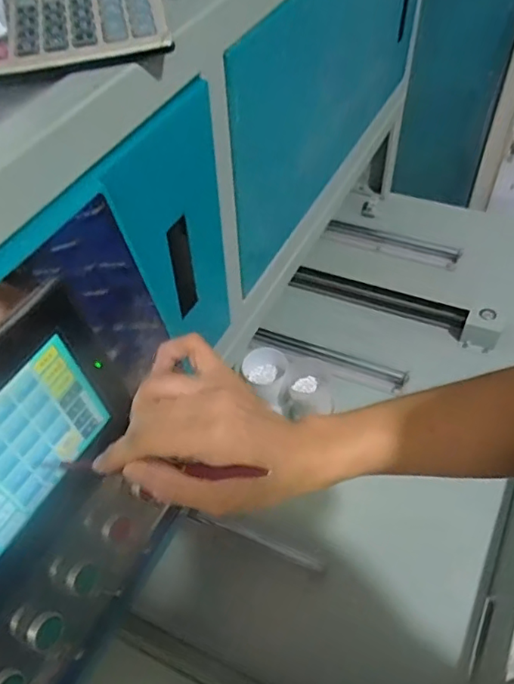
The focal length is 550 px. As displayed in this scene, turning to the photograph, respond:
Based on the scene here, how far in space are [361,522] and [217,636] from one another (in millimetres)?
245

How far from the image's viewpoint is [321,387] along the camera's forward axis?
2.543 ft

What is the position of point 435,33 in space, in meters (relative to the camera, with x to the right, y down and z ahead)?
(0.402, -0.688, 1.363)

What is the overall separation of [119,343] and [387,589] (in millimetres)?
497

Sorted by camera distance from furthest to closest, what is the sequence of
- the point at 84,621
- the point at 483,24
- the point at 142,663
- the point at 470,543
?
the point at 483,24 > the point at 470,543 > the point at 142,663 > the point at 84,621

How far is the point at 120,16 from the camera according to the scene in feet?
1.431

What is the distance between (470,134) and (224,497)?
1.427 metres

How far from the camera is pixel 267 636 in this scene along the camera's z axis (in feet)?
2.130

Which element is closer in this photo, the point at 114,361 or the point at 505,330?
the point at 114,361

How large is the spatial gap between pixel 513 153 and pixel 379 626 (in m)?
1.285

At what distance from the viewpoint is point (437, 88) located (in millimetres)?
1420

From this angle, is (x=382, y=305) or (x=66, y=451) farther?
(x=382, y=305)

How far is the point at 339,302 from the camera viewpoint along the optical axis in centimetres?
107.2

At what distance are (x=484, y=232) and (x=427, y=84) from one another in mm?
442

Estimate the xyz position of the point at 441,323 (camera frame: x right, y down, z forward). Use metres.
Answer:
(0.330, -0.029, 1.012)

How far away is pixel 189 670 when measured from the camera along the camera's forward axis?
63.3 centimetres

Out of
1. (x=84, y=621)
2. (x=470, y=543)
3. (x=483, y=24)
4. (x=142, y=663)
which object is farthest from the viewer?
(x=483, y=24)

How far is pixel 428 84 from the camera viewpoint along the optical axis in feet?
4.667

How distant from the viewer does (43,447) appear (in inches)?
14.50

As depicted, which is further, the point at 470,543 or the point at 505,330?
the point at 505,330

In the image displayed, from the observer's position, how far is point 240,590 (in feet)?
2.243

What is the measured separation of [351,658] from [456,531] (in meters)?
0.220

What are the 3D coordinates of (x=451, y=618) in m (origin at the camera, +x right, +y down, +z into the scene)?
(0.244, 0.348, 0.660)
